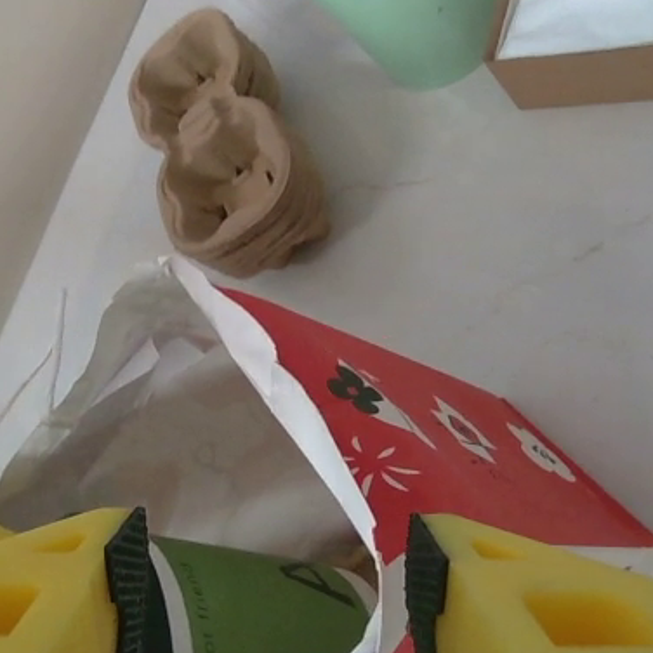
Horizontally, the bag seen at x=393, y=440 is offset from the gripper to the right.
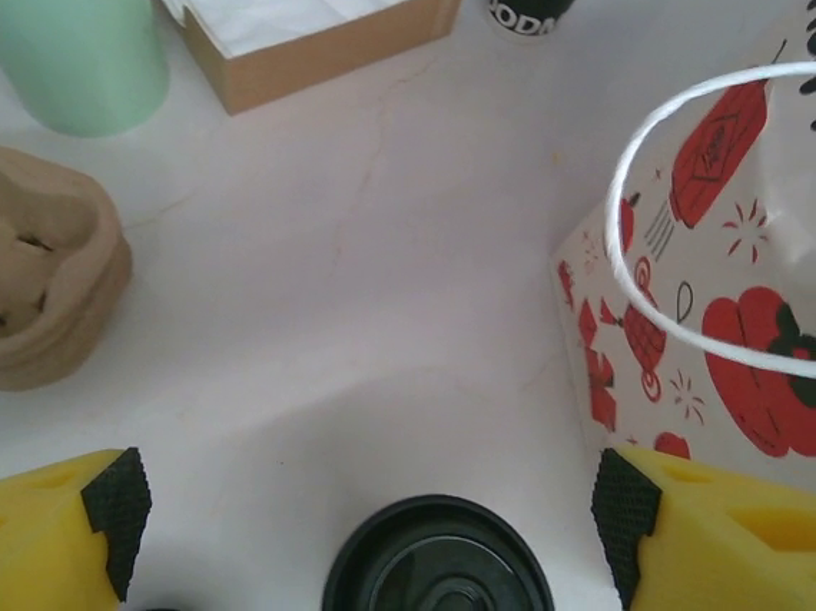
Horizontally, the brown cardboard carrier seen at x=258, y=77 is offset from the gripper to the left.
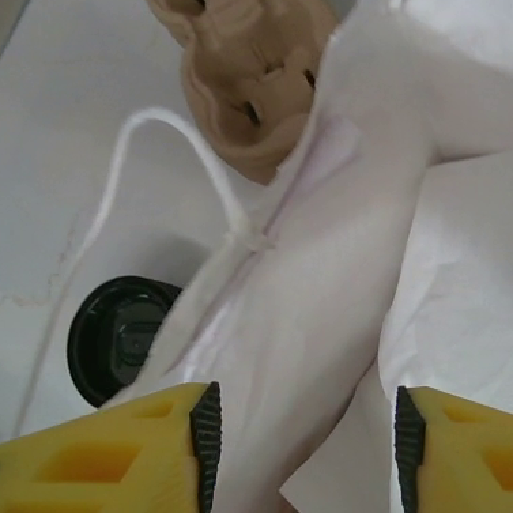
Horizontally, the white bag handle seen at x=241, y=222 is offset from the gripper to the left.
